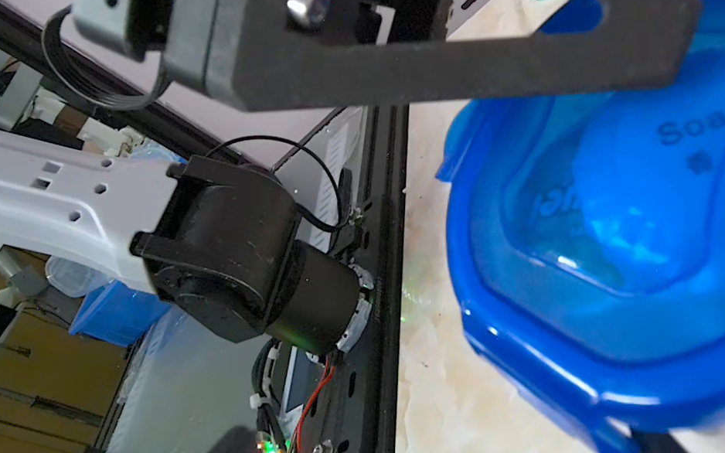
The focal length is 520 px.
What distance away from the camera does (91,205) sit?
327mm

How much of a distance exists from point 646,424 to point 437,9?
11.1 cm

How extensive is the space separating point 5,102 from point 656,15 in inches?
36.80

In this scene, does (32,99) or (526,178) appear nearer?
(526,178)

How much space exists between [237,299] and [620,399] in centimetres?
27.9

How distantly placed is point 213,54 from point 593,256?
7.7cm

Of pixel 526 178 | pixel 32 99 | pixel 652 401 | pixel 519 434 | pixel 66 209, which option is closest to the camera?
pixel 652 401

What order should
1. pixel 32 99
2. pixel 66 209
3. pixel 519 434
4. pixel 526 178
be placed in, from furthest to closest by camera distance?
pixel 32 99 > pixel 66 209 > pixel 519 434 > pixel 526 178

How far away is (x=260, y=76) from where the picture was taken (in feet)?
0.31

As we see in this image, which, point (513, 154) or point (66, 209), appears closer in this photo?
point (513, 154)

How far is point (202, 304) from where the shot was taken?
0.34m

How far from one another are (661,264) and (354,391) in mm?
297

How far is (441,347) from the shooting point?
12.83 inches

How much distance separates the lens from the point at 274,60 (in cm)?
9.3

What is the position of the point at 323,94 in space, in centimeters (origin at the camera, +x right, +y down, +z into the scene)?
(-0.7, -2.3, 9.5)

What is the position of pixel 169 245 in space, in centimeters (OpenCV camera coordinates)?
(-10.6, 0.7, 32.0)

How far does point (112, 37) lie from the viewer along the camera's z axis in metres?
0.10

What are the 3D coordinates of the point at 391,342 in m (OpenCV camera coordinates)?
(0.023, 0.071, 0.366)

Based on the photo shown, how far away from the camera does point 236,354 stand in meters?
0.56

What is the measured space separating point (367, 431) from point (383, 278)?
0.342ft

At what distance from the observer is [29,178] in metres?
0.33

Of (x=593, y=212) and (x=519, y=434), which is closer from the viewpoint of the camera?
(x=593, y=212)

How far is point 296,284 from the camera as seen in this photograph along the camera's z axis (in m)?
0.36
